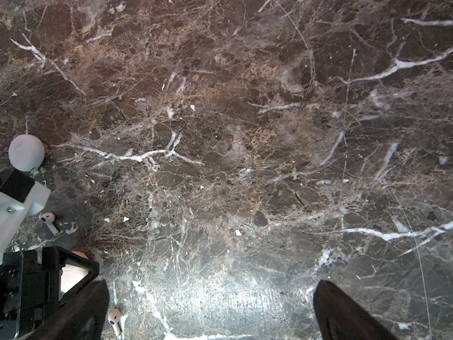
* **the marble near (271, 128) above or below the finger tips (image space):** Above
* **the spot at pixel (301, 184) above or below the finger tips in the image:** Above
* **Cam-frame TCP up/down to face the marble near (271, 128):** Up
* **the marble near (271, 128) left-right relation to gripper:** Right
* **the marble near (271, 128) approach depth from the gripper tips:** 182 millimetres
